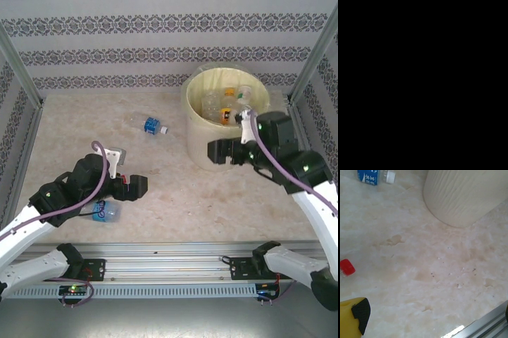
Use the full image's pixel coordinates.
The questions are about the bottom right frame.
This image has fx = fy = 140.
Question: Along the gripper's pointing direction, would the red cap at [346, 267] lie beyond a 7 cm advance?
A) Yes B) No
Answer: A

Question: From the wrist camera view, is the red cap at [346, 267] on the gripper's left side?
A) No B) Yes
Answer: B

